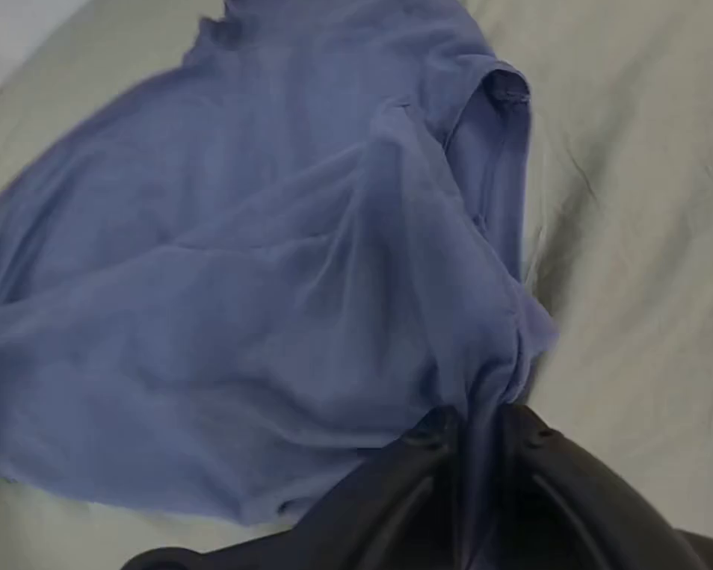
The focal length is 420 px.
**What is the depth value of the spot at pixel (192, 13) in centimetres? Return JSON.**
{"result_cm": 41.3}

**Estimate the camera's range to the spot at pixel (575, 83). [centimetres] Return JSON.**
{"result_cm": 19.6}

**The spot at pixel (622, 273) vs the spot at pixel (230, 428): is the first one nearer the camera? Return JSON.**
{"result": true}

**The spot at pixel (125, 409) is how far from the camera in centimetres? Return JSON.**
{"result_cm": 20.8}

